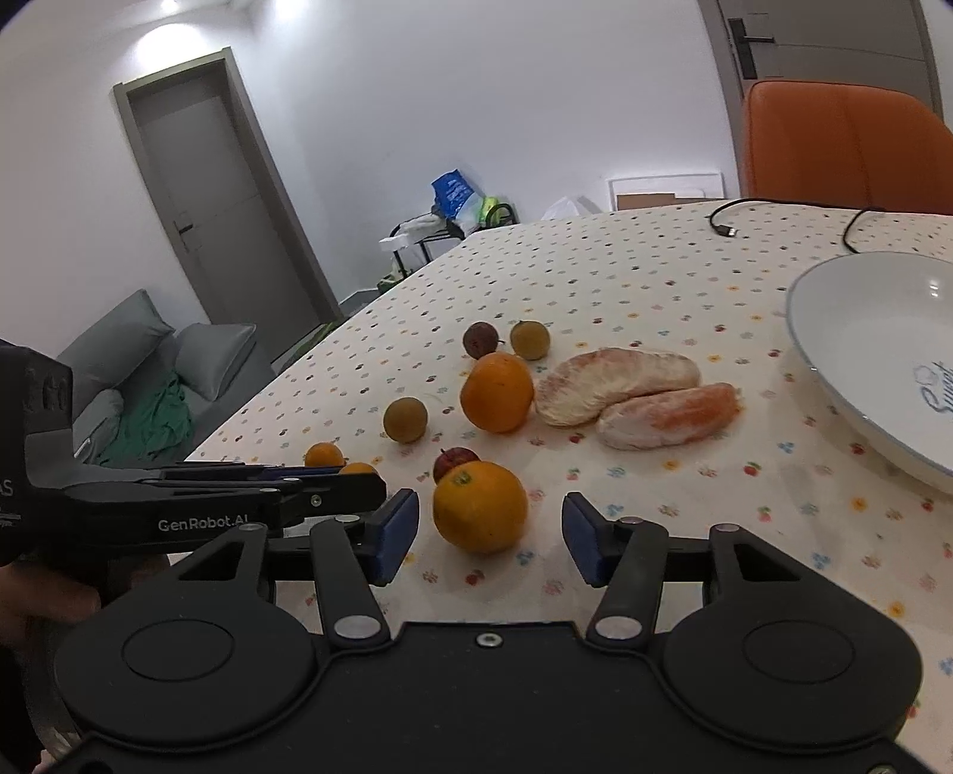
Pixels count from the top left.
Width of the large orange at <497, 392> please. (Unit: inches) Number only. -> 1.4
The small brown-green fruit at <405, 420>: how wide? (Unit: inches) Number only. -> 1.1
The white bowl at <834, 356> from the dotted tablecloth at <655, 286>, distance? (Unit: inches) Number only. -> 6.6
